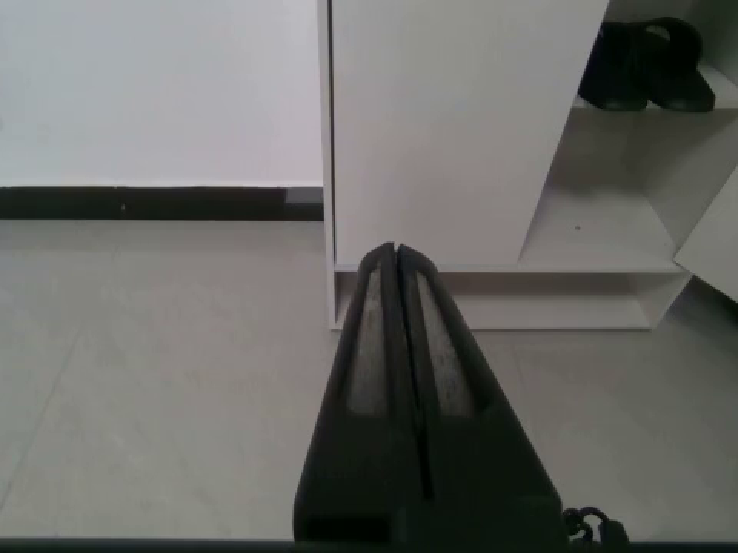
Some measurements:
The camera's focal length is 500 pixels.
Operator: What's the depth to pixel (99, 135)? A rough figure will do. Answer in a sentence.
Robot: It's roughly 35 inches from the lens.
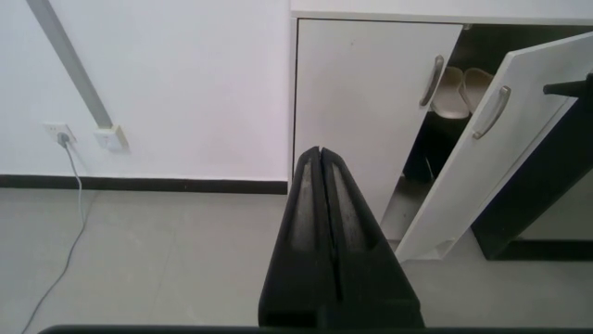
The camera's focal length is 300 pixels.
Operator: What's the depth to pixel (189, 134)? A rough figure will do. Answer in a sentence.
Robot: It's roughly 41 inches from the lens.
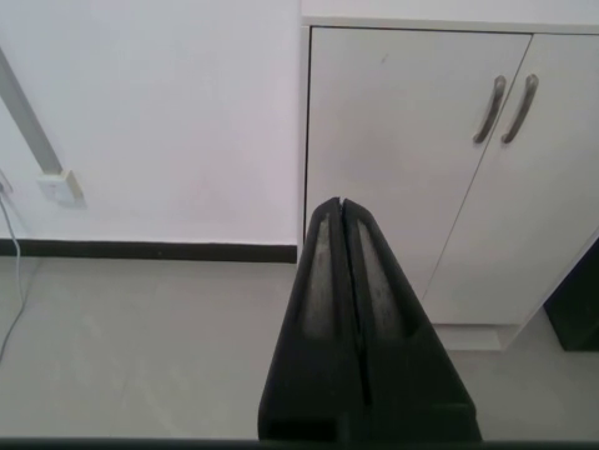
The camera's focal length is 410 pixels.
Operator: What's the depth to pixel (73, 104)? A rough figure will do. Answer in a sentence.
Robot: It's roughly 36 inches from the lens.
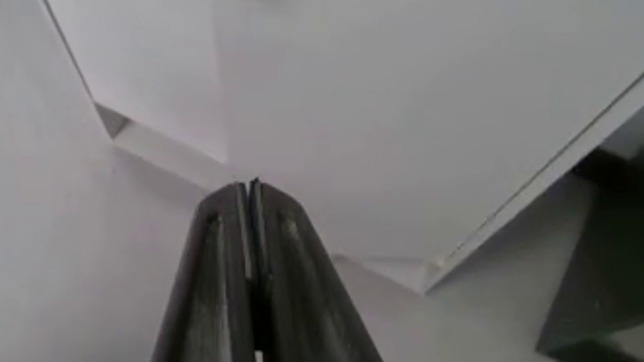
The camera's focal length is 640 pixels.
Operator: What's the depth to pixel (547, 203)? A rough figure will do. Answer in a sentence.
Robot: It's roughly 44 inches from the lens.
